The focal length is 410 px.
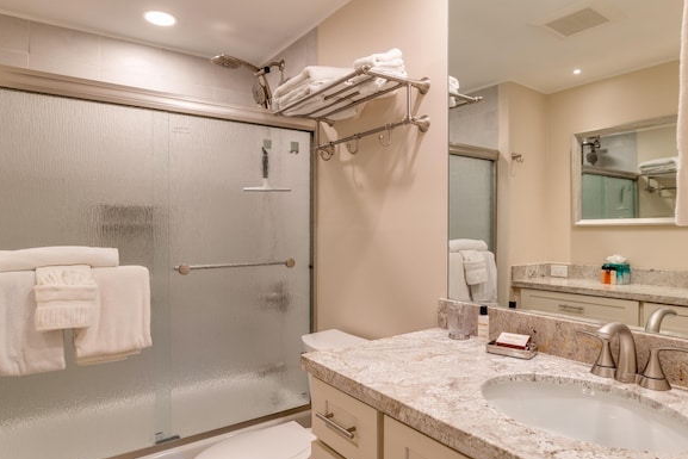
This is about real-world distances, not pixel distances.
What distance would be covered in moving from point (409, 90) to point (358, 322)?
41.5 inches

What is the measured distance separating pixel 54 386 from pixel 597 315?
1.99 meters

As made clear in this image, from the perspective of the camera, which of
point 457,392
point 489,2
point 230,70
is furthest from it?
point 230,70

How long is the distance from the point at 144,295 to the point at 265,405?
0.88 metres

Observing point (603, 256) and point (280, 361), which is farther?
point (280, 361)

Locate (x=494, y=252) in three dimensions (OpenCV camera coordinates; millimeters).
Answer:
(520, 79, 1419)

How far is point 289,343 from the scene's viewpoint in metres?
2.22

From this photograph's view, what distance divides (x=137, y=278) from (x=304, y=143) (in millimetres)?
1088

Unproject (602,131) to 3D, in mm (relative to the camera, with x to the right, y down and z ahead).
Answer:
(705, -266, 1115)

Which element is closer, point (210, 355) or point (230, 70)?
point (210, 355)

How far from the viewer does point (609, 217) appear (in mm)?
1097

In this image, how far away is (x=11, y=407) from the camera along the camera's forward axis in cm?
162

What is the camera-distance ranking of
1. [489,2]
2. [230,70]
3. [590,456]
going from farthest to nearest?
[230,70] > [489,2] > [590,456]

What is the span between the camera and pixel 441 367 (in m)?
1.04

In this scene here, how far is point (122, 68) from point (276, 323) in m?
1.74

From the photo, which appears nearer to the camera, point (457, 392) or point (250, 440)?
point (457, 392)

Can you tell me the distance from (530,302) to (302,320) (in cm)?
131

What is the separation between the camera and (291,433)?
1640mm

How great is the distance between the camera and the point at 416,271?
63.9 inches

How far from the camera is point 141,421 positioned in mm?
1814

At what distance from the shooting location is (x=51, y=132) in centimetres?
164

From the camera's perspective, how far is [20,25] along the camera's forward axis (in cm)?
222

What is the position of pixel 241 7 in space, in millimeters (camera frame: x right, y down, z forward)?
(-516, -1118, 2119)
